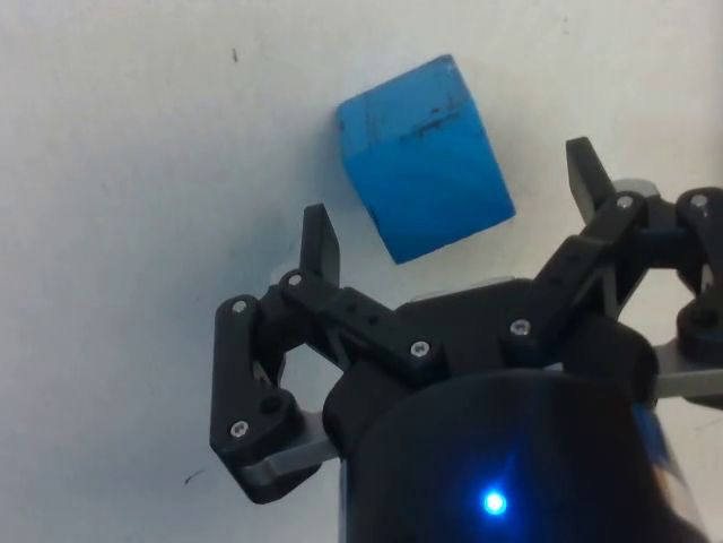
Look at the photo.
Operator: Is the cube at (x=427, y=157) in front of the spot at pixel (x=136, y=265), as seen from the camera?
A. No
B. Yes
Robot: B. Yes
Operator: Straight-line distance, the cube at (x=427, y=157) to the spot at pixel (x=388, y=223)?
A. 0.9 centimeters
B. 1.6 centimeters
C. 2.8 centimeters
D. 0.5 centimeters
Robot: C. 2.8 centimeters
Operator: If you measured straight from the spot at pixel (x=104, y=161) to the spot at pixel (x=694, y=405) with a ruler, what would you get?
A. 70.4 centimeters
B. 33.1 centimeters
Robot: B. 33.1 centimeters
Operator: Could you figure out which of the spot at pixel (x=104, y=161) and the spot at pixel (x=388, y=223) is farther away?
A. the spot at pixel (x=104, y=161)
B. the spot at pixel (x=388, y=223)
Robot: A. the spot at pixel (x=104, y=161)
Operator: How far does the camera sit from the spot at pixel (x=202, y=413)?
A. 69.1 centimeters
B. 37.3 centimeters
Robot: B. 37.3 centimeters
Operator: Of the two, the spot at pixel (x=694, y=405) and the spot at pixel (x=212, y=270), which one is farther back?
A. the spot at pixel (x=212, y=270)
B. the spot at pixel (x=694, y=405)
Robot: B. the spot at pixel (x=694, y=405)
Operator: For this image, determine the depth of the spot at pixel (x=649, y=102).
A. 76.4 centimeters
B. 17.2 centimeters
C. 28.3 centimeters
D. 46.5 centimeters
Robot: C. 28.3 centimeters
